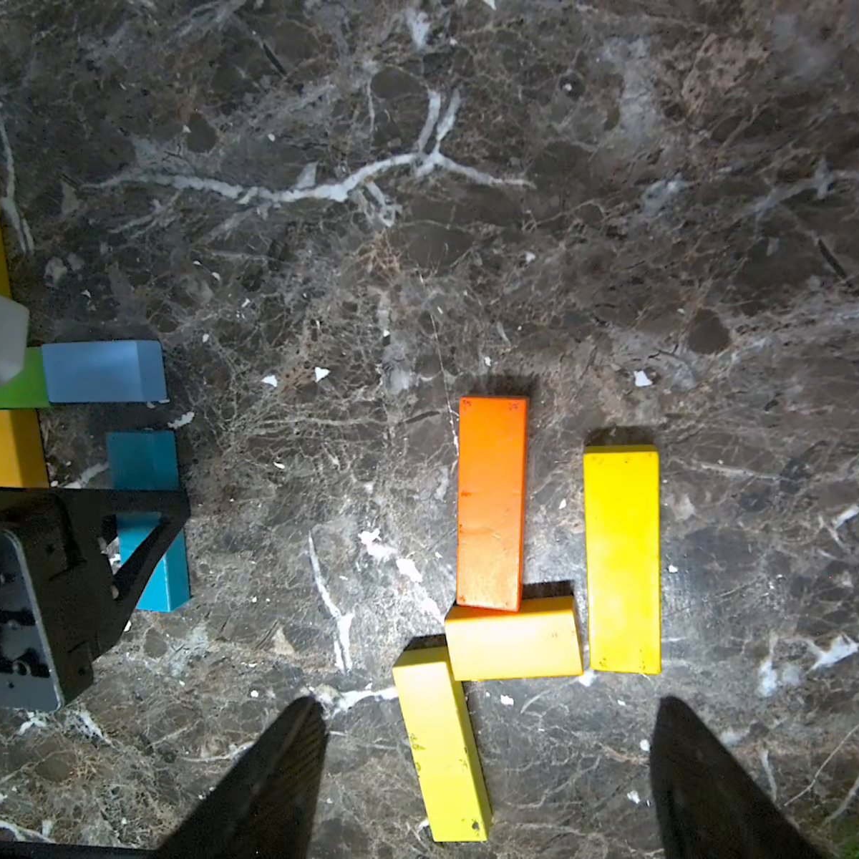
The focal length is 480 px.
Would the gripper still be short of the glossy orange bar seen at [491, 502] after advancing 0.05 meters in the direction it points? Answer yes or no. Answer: yes
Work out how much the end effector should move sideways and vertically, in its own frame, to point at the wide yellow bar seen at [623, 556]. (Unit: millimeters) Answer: 57 millimeters to the right and 43 millimeters down
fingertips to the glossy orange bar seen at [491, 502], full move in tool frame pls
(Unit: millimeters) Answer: 2 millimeters to the right, 30 millimeters down and 114 millimeters forward
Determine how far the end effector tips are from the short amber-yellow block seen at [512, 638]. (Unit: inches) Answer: 5.0 inches
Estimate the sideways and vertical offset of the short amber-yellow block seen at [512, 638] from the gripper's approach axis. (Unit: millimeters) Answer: 12 millimeters to the right and 84 millimeters down
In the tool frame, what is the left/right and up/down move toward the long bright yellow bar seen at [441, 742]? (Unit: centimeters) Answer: 2.1 centimeters to the left and 13.9 centimeters down
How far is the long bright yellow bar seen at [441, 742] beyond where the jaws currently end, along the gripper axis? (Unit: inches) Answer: 3.3 inches
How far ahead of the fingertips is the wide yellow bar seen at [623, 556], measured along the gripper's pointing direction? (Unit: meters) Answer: 0.097 meters
